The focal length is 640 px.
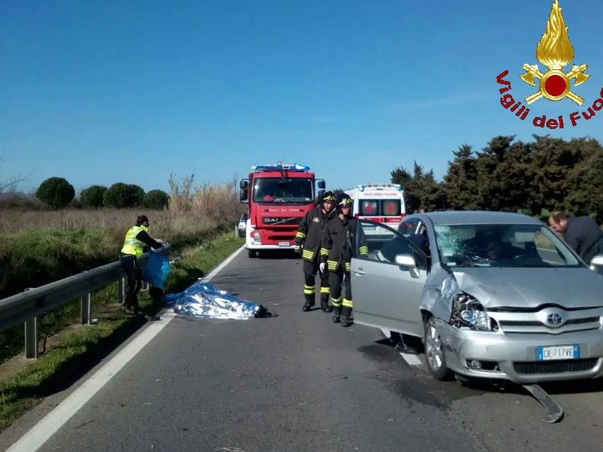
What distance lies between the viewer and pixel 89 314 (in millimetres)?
9088

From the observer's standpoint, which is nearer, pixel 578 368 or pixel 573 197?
pixel 578 368

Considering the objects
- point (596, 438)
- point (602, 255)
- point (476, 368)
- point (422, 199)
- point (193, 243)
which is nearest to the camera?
point (596, 438)

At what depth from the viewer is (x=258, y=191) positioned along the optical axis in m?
19.8

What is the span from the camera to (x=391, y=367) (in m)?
6.74

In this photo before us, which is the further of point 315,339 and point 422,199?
point 422,199

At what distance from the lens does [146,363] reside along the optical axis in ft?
23.0

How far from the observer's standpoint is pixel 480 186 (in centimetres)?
3879

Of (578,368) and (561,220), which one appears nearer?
(578,368)

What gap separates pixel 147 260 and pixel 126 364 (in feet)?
13.8

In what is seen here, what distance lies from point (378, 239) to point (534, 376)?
313 centimetres

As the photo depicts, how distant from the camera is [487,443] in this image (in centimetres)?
452

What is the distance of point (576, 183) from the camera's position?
32509 millimetres

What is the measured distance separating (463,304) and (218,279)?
978 cm

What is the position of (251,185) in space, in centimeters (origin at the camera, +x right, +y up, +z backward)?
(-155, 127, -2001)

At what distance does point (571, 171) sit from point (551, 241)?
31.5 m

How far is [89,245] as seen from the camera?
16123 mm

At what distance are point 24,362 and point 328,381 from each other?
3.35 metres

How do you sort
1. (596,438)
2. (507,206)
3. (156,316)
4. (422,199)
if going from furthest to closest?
1. (422,199)
2. (507,206)
3. (156,316)
4. (596,438)

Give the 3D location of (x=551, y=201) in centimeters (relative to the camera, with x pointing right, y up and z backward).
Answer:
(1458, 142, -3716)

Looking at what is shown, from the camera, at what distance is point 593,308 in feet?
17.9

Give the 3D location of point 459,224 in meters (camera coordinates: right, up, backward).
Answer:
(1.75, 0.01, -7.04)

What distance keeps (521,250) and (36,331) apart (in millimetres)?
5436
